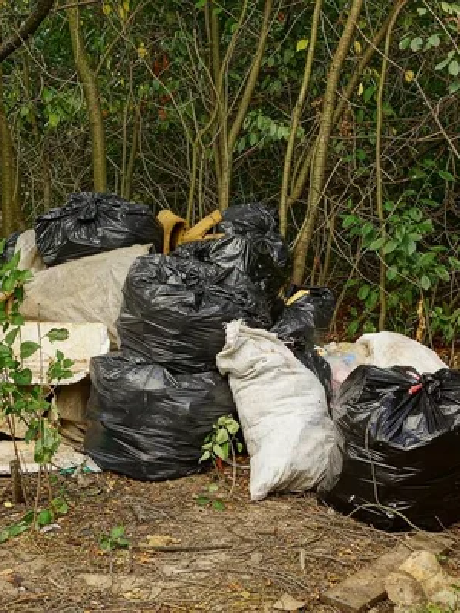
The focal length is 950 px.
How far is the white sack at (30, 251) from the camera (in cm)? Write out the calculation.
Edge pixels: (23, 231), (36, 272)
Physical size ≈ 22.1 cm
Size in pixels = √((36 − 23)² + (272 − 231)²) = 43 px
Distance from the camera = focal length × physical size / size in pixels = 950 × 22.1 / 43 = 488.3 cm
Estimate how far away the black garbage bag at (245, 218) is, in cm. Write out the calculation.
Edge pixels: (218, 224), (278, 222)
Physical size ≈ 30.8 cm
Size in pixels = √((278 − 218)² + (224 − 222)²) = 60 px
Distance from the camera = focal length × physical size / size in pixels = 950 × 30.8 / 60 = 487.7 cm
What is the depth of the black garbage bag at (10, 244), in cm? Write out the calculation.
Edge pixels: (17, 230), (5, 261)
Physical size ≈ 17.7 cm
Size in pixels = √((17 − 5)² + (261 − 230)²) = 33 px
Distance from the camera = focal length × physical size / size in pixels = 950 × 17.7 / 33 = 509.5 cm
